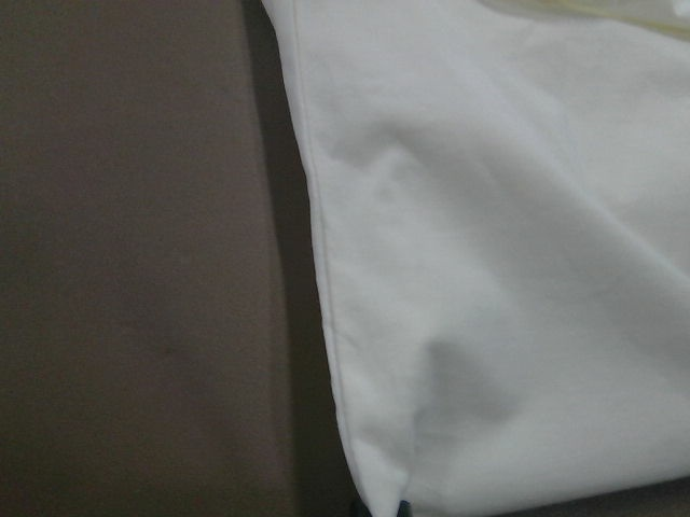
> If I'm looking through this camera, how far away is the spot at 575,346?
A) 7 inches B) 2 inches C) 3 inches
A)
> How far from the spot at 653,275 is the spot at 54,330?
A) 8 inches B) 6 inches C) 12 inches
A)
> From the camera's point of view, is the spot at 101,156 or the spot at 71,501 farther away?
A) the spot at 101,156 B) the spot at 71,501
A)
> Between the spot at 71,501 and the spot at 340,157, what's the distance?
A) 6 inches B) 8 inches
A)
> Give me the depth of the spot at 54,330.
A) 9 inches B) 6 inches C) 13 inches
B)
